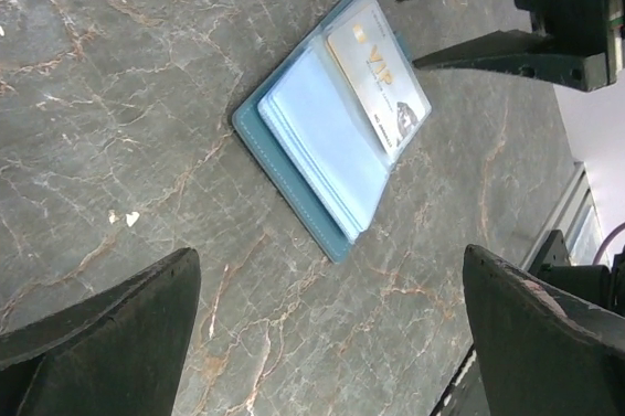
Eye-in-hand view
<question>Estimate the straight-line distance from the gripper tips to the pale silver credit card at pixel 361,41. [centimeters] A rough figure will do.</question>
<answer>The fingertips are 19 centimeters from the pale silver credit card at pixel 361,41.</answer>
